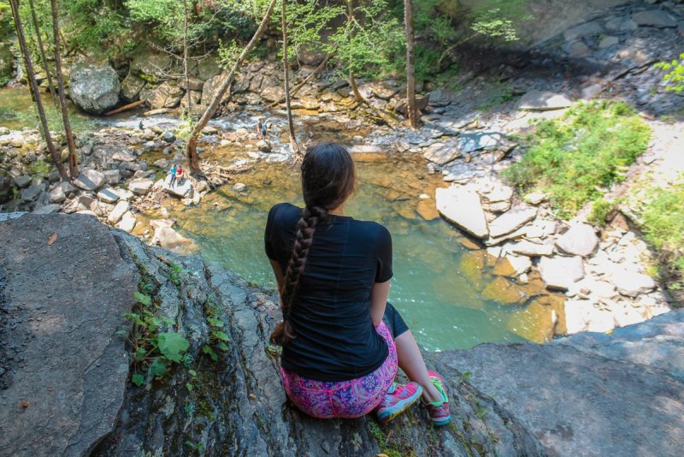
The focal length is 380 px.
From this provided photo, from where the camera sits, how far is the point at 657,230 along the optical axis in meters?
6.70

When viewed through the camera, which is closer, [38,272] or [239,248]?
[38,272]

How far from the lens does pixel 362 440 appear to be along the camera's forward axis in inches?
86.9

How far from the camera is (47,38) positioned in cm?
1182

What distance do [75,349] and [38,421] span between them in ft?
1.29

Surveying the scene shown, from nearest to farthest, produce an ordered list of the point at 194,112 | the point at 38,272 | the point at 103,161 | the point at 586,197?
the point at 38,272
the point at 586,197
the point at 103,161
the point at 194,112

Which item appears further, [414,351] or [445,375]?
[445,375]

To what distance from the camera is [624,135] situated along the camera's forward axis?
336 inches

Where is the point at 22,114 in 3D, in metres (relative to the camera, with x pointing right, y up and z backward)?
(-10.73, 3.83, -12.63)

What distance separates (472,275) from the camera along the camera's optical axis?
24.4ft

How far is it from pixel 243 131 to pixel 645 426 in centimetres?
1265

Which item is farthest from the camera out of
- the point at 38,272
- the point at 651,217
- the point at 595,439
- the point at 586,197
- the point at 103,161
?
the point at 103,161

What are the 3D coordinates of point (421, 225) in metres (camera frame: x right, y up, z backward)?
(1.86, 0.07, -8.73)

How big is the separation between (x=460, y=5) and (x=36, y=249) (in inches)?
636

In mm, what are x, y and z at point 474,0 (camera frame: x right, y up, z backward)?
(5081, 8709, -14375)

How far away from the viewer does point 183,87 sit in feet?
50.8

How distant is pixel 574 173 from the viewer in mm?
8539

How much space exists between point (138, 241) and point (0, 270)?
111 cm

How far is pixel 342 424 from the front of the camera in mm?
2217

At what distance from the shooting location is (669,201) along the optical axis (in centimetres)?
683

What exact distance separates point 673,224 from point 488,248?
10.1 ft

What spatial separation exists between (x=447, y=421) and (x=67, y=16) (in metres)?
20.6

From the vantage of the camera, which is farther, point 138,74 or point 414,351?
point 138,74
